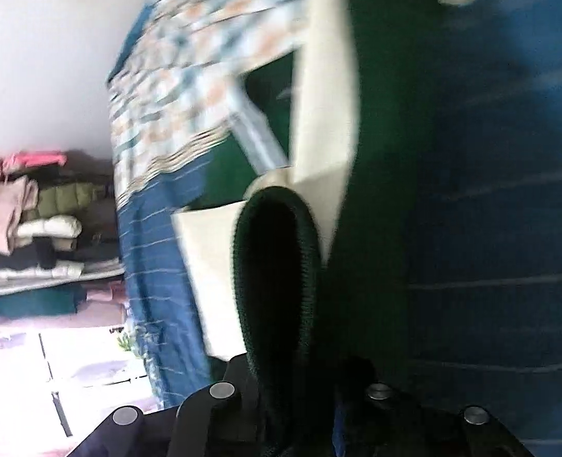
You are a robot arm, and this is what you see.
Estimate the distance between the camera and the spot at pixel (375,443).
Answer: About 6.0 cm.
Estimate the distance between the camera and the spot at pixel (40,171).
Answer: Close to 126.2 cm.
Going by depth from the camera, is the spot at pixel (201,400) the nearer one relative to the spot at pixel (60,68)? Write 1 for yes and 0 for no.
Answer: 1
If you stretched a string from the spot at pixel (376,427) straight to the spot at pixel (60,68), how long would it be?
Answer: ~108.4 cm
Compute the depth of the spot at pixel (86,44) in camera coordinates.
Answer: Depth: 65.8 cm.
